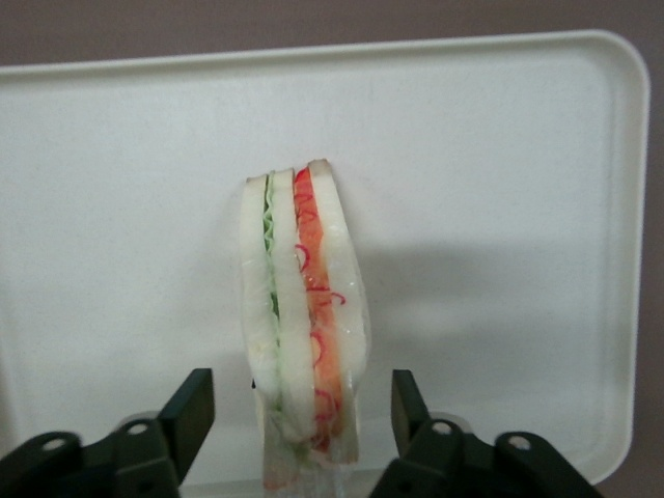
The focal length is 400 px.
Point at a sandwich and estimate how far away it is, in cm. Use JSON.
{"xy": [302, 332], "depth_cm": 15.5}
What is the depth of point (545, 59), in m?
0.218
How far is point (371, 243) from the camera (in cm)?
22.9
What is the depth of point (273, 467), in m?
0.158
